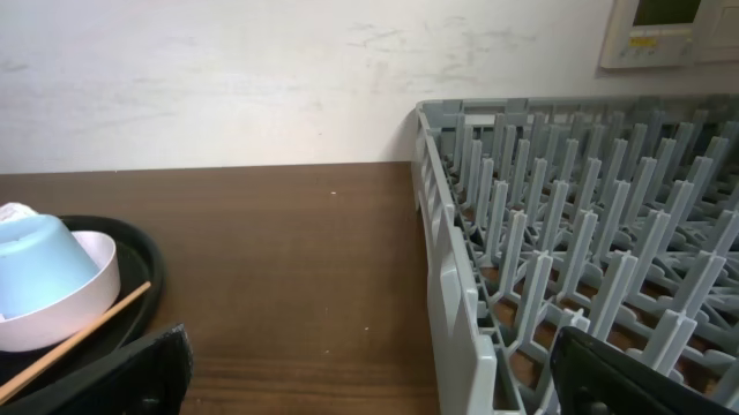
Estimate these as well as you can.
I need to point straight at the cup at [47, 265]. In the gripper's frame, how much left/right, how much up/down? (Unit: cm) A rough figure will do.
left: 26cm / down: 10cm

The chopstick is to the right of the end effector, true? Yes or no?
no

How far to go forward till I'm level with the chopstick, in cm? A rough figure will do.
approximately 16cm

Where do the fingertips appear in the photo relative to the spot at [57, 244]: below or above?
below

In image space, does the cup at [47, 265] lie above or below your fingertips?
above

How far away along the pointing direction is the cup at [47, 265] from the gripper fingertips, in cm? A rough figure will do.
approximately 18cm

